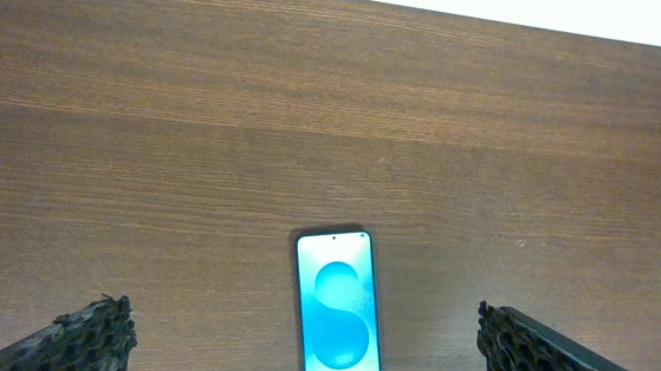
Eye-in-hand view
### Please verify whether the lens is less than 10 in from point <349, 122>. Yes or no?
No.

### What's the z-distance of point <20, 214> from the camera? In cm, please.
~32.1 cm.

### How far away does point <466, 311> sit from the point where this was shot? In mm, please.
~407 mm.

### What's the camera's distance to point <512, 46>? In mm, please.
~449 mm.

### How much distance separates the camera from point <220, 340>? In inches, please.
~13.8 in.

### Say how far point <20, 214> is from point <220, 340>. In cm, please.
~20.8 cm.

